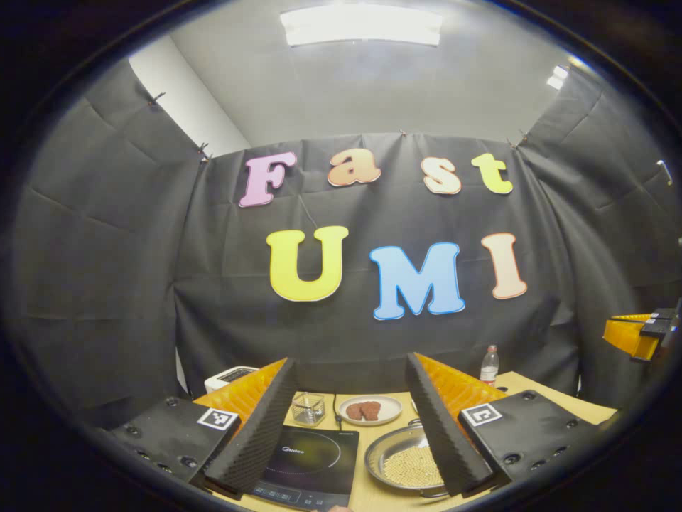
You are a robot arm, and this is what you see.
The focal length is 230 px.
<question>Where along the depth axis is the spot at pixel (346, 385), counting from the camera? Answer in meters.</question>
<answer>around 0.770 m</answer>
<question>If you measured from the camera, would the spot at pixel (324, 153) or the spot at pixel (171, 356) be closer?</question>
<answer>the spot at pixel (171, 356)</answer>
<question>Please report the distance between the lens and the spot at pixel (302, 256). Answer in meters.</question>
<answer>around 0.940 m</answer>
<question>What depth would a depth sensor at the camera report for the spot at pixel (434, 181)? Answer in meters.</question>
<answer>around 0.973 m</answer>
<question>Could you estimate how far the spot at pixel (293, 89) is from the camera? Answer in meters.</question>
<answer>around 1.765 m</answer>
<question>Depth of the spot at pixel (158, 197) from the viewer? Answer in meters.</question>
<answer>around 0.822 m</answer>
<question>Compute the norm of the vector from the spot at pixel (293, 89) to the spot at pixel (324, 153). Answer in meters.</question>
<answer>around 1.611 m</answer>
